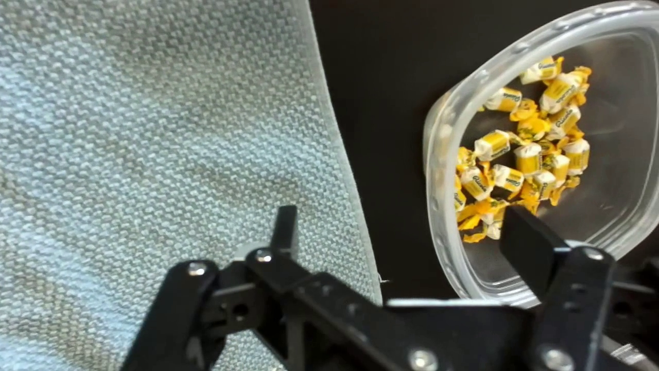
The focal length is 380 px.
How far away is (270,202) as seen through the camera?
21.4 centimetres

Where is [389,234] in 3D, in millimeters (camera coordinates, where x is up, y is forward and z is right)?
(-32, 253, 39)

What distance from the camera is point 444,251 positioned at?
0.209 m

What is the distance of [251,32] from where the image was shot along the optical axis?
0.585ft

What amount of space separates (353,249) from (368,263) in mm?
17

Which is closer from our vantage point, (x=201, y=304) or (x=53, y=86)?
(x=201, y=304)

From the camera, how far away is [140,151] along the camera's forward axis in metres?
0.183

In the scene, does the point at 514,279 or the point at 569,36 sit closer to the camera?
the point at 569,36

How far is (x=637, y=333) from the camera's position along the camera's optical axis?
0.114m

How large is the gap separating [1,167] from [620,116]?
344 millimetres

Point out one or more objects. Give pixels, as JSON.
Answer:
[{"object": "clear plastic tub", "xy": [437, 180]}]

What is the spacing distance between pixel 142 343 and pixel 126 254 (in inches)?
5.34

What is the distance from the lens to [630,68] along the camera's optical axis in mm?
227

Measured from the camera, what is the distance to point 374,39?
0.666ft

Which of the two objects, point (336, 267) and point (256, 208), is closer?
point (256, 208)

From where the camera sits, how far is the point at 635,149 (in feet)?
0.810

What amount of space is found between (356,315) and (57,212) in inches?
6.68

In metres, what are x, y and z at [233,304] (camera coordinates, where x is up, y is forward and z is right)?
(-0.036, 0.113, -0.029)
